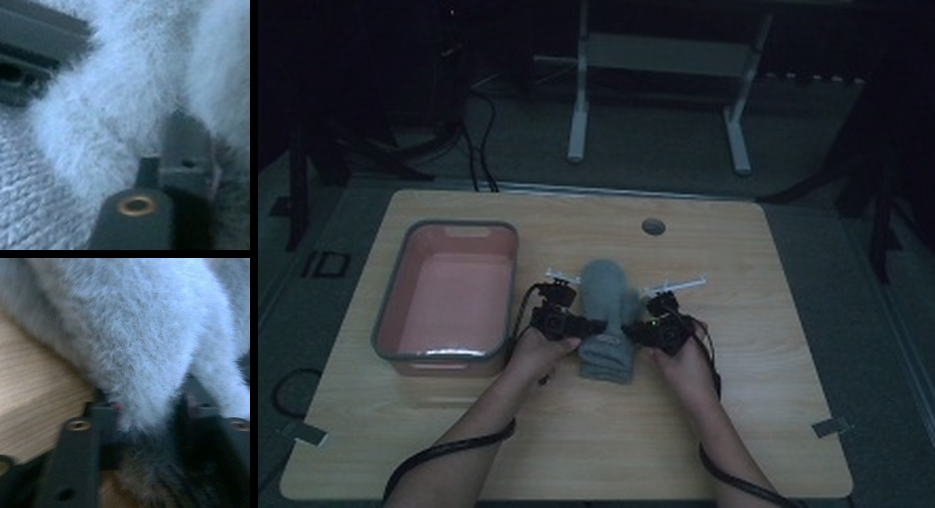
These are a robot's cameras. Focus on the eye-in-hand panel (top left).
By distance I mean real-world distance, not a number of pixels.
[request] What's the distance between point column 51, row 41 and point column 66, row 26?
[reply] 0.4 centimetres
[request] How far is point column 236, row 219 from where the picture was taken?
[reply] 8.4 centimetres
[request] Say the depth of point column 51, row 41.
[reply] 9.4 centimetres
[request] Find the distance between point column 143, row 9 and the camera.
[reply] 9.6 centimetres
[request] What is the distance between the camera and point column 238, row 110?
[reply] 8.0 centimetres
[request] Point column 118, row 36 is how far from point column 141, row 192?
[reply] 3.5 centimetres
[request] What is the direct line distance between point column 143, row 9 and point column 236, row 219?
[reply] 4.7 centimetres
